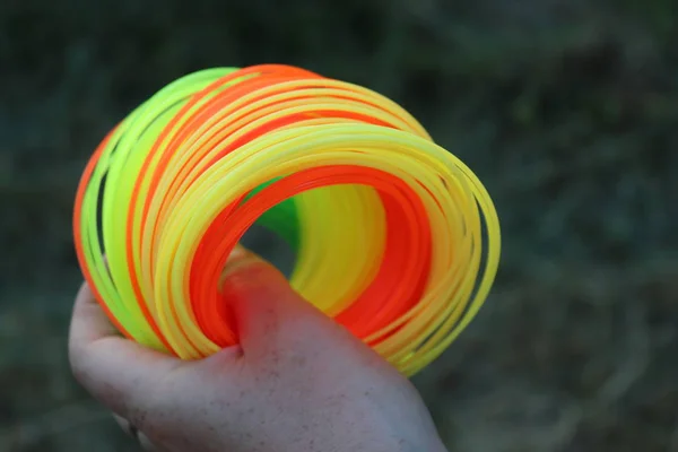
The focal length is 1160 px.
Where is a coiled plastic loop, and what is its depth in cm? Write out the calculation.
Position in the image: (301, 190)
Endpoints: (80, 190), (497, 237)
Span in pixels = √((497 − 80)² + (237 − 190)²) = 420 px
Actual span ≈ 12.0 cm
Distance from the camera = focal length × actual span ÷ span in pixels = 1160 × 12.0 ÷ 420 = 33.1 cm
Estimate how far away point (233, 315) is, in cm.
33.0
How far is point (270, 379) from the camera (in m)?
0.302
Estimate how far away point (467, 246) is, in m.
0.336
